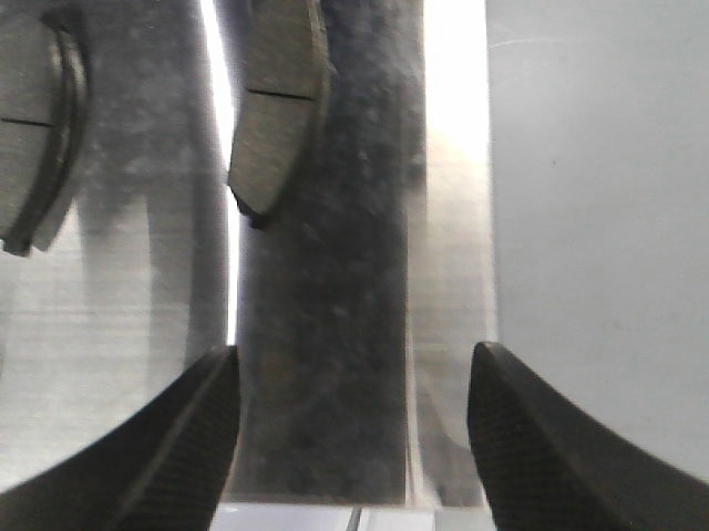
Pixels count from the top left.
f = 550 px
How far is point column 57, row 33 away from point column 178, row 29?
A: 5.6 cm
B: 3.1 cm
A
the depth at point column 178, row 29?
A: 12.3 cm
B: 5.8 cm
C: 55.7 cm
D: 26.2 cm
D
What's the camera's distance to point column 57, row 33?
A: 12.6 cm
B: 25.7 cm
B
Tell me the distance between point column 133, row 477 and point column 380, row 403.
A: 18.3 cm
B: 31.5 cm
A
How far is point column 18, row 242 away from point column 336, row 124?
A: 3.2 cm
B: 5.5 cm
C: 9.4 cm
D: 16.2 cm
D
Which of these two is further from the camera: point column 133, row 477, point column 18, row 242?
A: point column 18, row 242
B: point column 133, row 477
A
